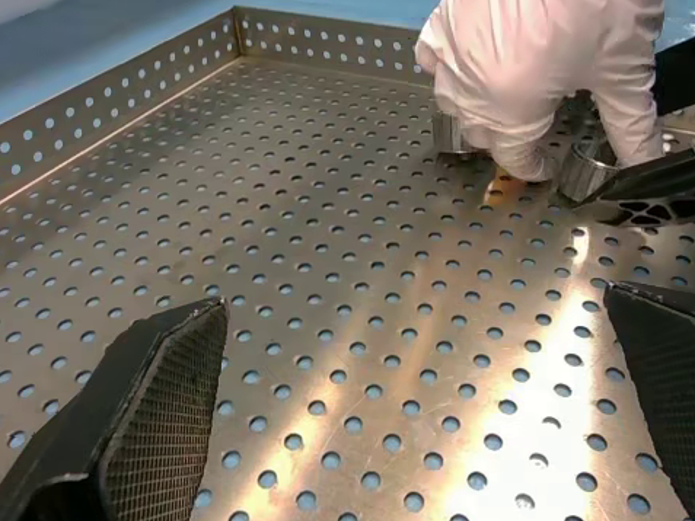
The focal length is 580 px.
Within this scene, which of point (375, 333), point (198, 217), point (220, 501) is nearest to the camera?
point (220, 501)

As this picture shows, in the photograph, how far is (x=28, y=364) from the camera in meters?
0.237

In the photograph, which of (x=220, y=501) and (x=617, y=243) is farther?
(x=617, y=243)

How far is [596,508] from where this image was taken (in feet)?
0.597

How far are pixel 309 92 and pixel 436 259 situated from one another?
0.623 ft

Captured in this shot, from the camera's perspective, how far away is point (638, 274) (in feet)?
0.835

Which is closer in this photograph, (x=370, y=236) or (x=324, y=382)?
(x=324, y=382)

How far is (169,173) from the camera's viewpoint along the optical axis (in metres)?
0.336

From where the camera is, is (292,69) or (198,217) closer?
(198,217)

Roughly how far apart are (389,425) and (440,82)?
6.39 inches

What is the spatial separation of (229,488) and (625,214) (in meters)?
0.202

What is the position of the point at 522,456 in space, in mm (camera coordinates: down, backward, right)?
(67, -196, 59)

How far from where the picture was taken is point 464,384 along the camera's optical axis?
219mm

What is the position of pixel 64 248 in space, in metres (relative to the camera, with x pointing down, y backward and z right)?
(-0.006, -0.291, -0.142)

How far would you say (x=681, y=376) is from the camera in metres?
0.080

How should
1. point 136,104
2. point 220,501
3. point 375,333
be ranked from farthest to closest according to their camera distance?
point 136,104, point 375,333, point 220,501

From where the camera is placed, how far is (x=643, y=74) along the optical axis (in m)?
0.233

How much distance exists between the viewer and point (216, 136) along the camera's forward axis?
364 millimetres

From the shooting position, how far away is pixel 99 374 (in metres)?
0.074

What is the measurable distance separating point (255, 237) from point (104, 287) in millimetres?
74

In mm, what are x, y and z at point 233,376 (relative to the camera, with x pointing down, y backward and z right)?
(45, -226, -44)

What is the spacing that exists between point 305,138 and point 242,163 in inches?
1.69
